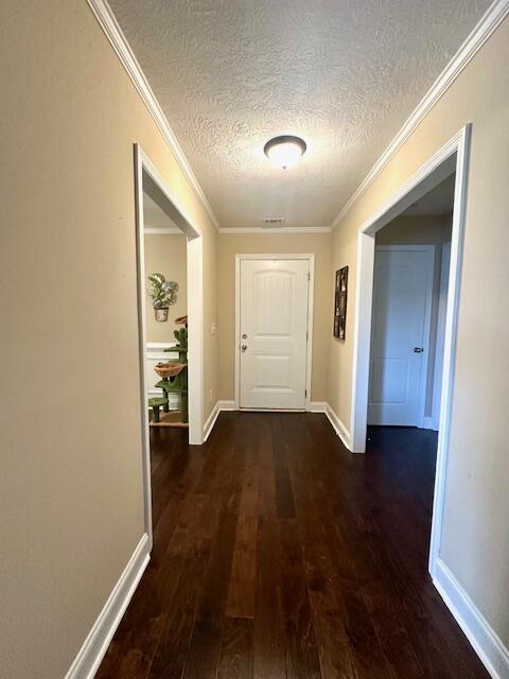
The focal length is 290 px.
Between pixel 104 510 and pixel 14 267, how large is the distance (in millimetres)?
952

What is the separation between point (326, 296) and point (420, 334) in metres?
1.15

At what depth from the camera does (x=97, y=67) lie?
106cm

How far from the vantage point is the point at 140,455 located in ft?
4.91

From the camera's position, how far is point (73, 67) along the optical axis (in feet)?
3.07

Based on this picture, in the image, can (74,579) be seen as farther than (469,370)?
No

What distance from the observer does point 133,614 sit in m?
1.25

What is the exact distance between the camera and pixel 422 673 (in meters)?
1.07

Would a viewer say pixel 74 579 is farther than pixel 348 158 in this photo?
No

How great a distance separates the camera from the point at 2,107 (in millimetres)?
688

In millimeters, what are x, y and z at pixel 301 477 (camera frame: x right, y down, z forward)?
(376, 1101, 2336)

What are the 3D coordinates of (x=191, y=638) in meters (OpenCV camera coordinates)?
(-0.25, 1.18, 1.17)

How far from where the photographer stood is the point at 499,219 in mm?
1067

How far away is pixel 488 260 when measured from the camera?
1.12m

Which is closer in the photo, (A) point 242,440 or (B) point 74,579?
(B) point 74,579

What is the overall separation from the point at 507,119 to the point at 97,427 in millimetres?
1836

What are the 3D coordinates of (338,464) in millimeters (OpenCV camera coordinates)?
(734, 1085, 2557)

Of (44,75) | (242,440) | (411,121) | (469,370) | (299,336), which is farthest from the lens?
(299,336)

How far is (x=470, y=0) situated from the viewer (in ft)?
3.33

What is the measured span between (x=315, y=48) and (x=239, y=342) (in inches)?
114

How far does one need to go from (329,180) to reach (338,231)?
1.00m

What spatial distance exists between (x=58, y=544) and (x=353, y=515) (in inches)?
66.3

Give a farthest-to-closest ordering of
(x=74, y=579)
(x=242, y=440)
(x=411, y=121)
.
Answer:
(x=242, y=440) → (x=411, y=121) → (x=74, y=579)
